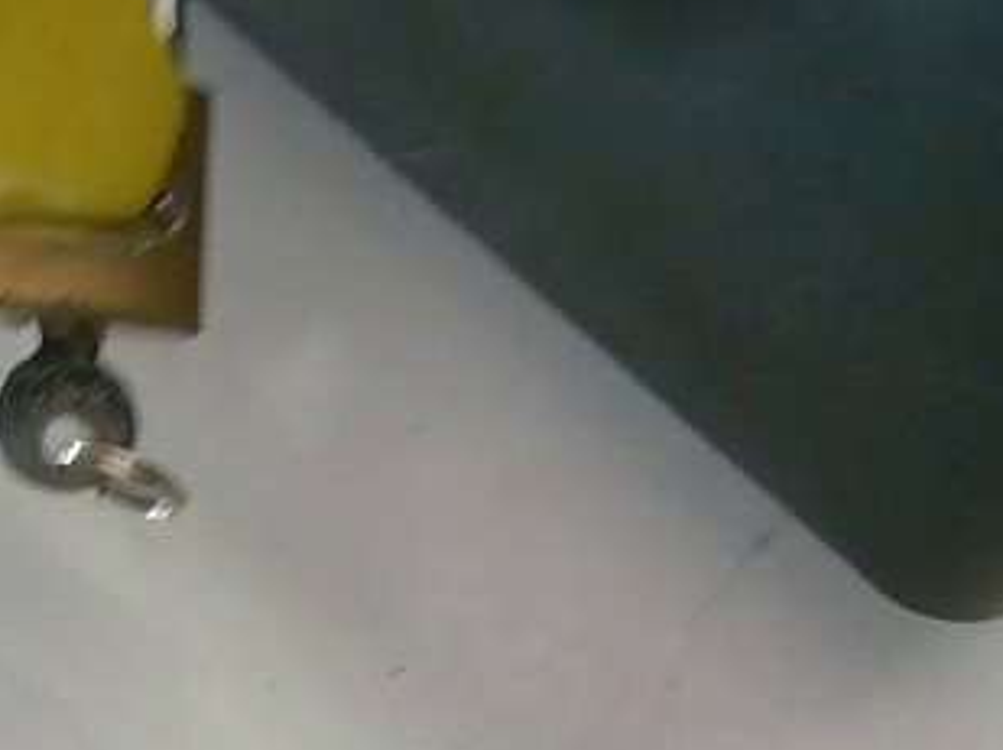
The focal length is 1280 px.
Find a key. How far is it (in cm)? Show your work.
Pixel: (60, 420)
Endpoints: (6, 466), (135, 403)
Span in pixels = sqrt((135 - 6)**2 + (466 - 403)**2) = 144 px
Real span ~ 1.4 cm
Distance = focal length * real span / span in pixels = 1280 * 1.4 / 144 = 12.4 cm
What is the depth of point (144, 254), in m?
0.13
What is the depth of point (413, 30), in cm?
16.1
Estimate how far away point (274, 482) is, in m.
0.19
